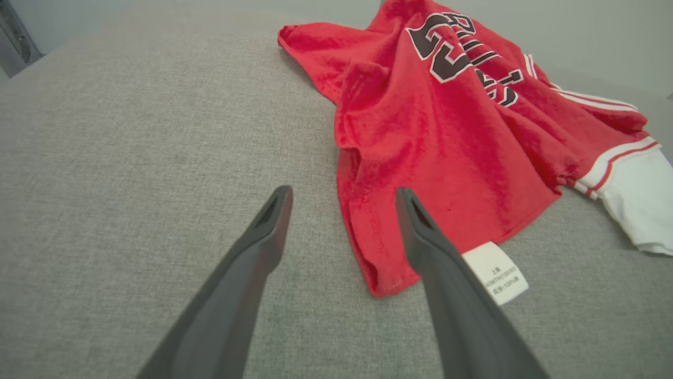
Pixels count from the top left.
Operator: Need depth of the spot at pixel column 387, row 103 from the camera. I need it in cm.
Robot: 20 centimetres
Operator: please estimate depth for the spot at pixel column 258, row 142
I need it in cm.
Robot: 18 centimetres
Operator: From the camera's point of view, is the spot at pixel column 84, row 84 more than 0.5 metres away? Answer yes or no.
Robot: No
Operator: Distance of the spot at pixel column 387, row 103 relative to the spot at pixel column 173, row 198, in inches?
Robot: 6 inches
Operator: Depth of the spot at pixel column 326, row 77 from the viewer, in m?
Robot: 0.24 metres
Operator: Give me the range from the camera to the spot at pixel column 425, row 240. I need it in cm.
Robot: 8 centimetres
